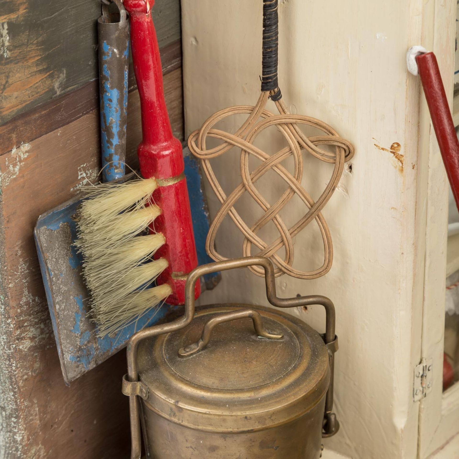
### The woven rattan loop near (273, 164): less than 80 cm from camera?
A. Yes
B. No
A.

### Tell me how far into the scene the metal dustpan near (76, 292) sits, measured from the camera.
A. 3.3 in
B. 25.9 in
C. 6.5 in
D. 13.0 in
D.

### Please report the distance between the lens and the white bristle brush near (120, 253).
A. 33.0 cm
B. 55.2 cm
A.

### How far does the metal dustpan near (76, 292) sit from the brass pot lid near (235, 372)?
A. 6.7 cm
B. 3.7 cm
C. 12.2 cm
A.

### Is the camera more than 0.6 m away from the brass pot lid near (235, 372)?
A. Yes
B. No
B.

